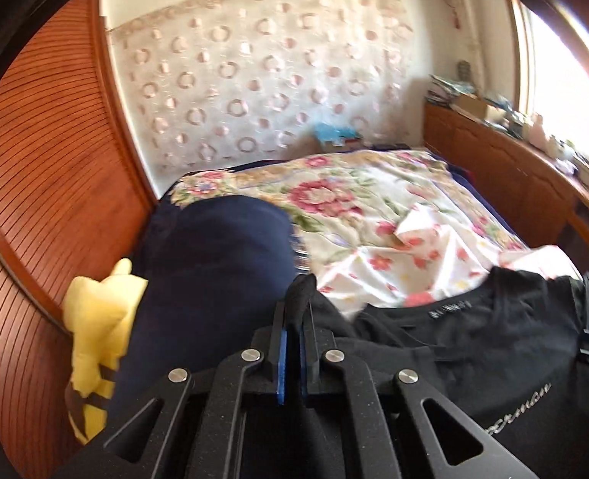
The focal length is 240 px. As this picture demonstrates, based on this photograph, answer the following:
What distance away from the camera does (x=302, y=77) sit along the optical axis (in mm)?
1440

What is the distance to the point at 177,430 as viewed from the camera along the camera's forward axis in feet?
0.134

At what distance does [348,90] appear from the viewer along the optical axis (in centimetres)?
152.1

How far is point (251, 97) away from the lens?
1.490 meters

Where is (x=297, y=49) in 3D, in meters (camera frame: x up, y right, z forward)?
(1.358, 0.024, 1.290)

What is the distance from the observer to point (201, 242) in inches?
7.19

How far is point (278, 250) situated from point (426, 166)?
1192 millimetres

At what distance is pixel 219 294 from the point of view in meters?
0.154

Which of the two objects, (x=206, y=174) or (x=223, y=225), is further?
(x=206, y=174)

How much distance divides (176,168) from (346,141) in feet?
4.463

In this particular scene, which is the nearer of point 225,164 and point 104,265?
point 104,265

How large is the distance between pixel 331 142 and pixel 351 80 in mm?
556

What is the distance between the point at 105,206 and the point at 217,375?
0.874 metres

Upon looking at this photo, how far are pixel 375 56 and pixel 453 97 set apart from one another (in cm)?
65.7

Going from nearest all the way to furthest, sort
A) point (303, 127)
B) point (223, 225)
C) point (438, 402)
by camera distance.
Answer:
point (438, 402) < point (223, 225) < point (303, 127)

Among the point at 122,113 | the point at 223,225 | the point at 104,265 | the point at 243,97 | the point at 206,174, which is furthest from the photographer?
the point at 243,97

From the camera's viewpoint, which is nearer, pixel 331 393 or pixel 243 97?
pixel 331 393

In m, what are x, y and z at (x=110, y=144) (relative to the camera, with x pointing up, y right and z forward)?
(0.381, -0.710, 0.659)

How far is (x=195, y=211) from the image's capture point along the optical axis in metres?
0.201

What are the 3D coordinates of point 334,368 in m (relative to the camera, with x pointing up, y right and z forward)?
(-0.040, 0.013, 0.066)

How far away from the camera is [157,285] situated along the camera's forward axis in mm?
186

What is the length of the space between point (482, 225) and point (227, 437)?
0.993 metres

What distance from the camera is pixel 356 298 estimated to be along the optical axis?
1.623 feet
